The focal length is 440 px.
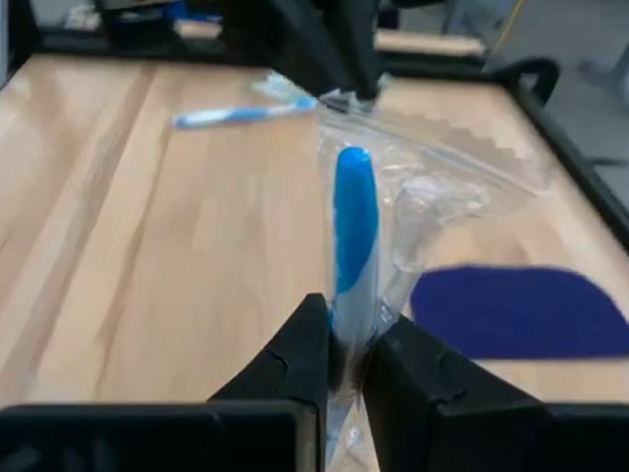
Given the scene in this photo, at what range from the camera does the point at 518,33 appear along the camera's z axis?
3327mm

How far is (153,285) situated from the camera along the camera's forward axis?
368mm

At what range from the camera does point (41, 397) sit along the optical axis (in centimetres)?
29.1

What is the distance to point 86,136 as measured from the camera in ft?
1.644

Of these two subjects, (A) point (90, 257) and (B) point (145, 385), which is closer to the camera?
(B) point (145, 385)

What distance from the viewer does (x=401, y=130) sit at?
0.585m

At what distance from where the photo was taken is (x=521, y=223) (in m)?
0.479

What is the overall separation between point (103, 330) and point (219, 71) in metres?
0.445

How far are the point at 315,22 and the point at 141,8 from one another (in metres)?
0.084

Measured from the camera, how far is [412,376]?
0.066 meters

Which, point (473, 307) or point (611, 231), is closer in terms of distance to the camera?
point (473, 307)

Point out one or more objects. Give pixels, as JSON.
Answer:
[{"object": "blue toothbrush", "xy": [350, 234]}]

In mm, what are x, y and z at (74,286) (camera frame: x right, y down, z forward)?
(-200, 42, 357)

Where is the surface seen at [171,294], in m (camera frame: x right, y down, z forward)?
(-0.120, 0.049, 0.363)

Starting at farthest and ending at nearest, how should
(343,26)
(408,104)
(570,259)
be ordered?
(408,104)
(570,259)
(343,26)

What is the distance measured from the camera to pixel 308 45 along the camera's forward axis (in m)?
0.172

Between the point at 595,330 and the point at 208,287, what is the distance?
1.097 feet

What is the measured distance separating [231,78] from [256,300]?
1.295 feet
